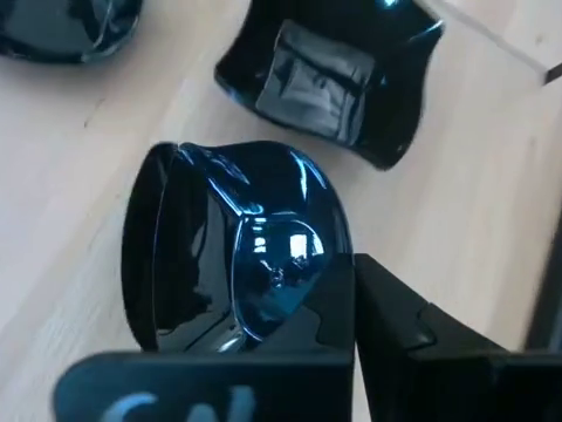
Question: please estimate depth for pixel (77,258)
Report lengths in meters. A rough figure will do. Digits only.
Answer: 0.20

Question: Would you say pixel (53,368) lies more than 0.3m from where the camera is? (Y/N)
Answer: N.

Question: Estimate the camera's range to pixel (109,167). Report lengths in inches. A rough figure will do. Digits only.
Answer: 8

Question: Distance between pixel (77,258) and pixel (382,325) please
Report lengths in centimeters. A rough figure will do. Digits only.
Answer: 18

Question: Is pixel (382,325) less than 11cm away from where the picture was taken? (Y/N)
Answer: Y.

